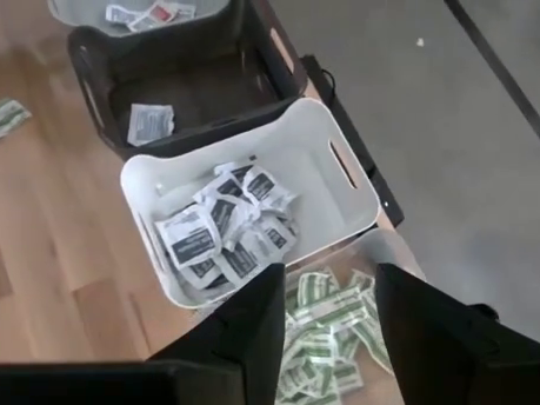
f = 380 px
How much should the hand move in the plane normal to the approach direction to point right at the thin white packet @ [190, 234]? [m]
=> left by 0.113; down by 0.088
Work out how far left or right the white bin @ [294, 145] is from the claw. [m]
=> left by 0.017
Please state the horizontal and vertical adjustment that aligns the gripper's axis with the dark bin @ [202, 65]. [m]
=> left by 0.125; up by 0.059
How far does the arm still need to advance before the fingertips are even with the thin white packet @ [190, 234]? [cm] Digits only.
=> 22.4
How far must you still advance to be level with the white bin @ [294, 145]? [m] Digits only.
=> 0.321
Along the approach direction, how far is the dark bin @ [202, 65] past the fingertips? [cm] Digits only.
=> 37.8
